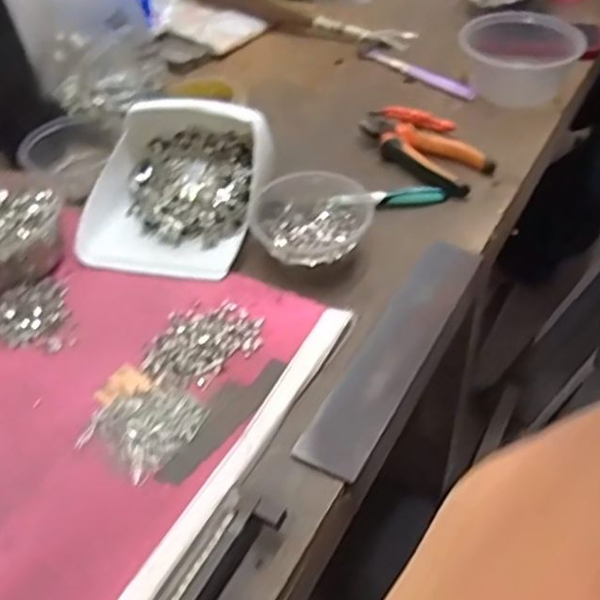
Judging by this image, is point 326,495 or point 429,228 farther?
point 429,228

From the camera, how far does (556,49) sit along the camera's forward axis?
0.778 meters

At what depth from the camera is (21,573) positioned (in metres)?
0.400

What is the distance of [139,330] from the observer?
532 millimetres

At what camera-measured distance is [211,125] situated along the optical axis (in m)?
0.650

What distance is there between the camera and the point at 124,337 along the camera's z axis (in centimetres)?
52.8

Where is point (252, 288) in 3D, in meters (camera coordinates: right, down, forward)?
(-0.040, -0.010, 0.552)

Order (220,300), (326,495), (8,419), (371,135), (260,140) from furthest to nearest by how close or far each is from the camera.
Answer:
(371,135) > (260,140) > (220,300) > (8,419) > (326,495)

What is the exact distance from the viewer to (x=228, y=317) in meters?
0.531

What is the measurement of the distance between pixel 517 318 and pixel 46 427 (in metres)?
1.054

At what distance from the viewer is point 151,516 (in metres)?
0.425

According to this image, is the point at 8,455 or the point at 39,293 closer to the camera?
the point at 8,455

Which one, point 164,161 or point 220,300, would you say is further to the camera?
point 164,161

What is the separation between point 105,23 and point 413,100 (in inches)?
14.19

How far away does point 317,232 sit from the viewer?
588 mm

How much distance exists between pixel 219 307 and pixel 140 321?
0.065 meters

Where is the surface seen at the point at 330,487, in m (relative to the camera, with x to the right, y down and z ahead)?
(0.021, 0.127, 0.440)

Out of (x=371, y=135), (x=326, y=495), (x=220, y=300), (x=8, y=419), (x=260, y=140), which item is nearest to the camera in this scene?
(x=326, y=495)

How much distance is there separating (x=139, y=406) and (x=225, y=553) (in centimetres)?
13.6

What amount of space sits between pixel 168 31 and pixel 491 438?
86.6 centimetres

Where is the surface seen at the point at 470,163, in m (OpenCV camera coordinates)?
(0.178, -0.142, 0.668)

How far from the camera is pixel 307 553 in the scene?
0.415m

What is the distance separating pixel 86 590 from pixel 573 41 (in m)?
0.740
